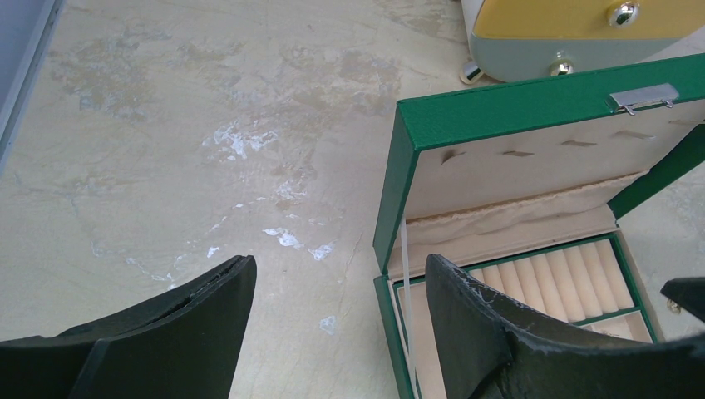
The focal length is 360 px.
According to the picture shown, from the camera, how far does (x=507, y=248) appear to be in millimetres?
311

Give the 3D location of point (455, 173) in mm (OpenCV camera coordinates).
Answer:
(58, -18, 215)

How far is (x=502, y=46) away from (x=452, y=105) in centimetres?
22.5

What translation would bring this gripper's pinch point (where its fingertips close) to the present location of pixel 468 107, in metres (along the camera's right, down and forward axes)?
(0.058, -0.068, 0.012)

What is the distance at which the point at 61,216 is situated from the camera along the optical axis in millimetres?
345

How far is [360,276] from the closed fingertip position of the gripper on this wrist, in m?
0.211

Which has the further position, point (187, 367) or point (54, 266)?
point (54, 266)

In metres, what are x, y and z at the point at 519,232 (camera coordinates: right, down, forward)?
(0.143, 0.026, 0.316)

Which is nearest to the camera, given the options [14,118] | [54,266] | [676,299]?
[676,299]

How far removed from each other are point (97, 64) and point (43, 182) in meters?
0.141

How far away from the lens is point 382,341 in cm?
33.9

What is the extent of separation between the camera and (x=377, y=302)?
348 millimetres

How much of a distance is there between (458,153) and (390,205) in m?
0.051

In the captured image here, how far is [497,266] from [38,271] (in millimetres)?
422

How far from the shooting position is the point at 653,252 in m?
0.386

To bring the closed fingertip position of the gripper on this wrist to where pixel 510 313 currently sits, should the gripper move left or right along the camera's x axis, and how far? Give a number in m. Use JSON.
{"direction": "right", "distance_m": 0.044}

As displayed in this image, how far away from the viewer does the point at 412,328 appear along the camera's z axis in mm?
297

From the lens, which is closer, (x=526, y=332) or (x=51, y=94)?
(x=526, y=332)

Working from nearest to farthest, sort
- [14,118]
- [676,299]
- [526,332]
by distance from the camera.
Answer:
[526,332] → [676,299] → [14,118]

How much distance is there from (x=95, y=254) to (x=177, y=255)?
0.077m

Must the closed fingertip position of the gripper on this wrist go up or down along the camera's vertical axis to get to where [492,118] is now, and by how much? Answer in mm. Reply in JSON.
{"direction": "up", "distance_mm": 63}

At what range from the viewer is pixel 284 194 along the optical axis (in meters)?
0.369

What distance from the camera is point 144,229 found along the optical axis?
0.348m

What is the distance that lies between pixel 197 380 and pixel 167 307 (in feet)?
0.075

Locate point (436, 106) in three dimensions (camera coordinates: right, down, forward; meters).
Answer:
(0.035, -0.043, 0.161)

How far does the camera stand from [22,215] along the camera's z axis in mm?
343

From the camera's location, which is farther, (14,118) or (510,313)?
(14,118)
